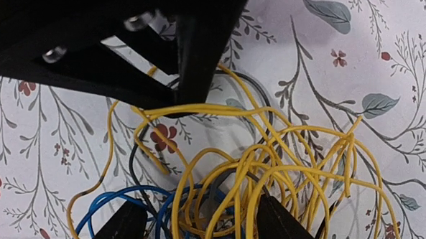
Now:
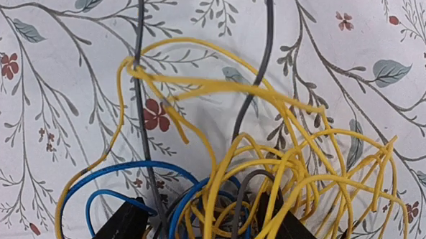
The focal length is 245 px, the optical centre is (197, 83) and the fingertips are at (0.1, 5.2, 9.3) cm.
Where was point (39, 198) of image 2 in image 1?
[52, 206]
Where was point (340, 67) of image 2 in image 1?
[331, 100]
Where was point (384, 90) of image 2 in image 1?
[371, 121]
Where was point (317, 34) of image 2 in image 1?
[312, 70]
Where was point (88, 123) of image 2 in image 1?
[102, 141]
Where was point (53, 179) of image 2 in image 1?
[66, 189]
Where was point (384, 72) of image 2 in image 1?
[372, 105]
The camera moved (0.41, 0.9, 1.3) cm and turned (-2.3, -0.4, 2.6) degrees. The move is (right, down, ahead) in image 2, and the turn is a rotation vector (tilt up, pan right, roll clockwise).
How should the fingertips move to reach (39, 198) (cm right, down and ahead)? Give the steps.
Match in image 1: (52, 206)
Lens distortion: too large to triangulate
Depth by eye ≈ 10.1 cm
Right of the camera ≈ -8.3 cm
Down from the camera ≈ 6.1 cm
Offset = (right, down, depth) - fingertips = (-8.3, 6.1, 10.1) - (0.1, 5.2, 9.3) = (-8.4, 0.9, 0.8) cm
Between the fingers? no
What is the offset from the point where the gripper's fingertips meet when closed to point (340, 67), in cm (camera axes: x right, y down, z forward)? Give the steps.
Match in image 1: (331, 100)
Lens distortion: too large to triangulate
Depth by eye ≈ 10.4 cm
Right of the camera ≈ 6.9 cm
Down from the camera ≈ -0.8 cm
Offset = (right, down, depth) - fingertips = (6.9, -0.8, 10.4) - (0.1, 5.2, 9.3) = (6.8, -6.0, 1.1) cm
Between the fingers? no
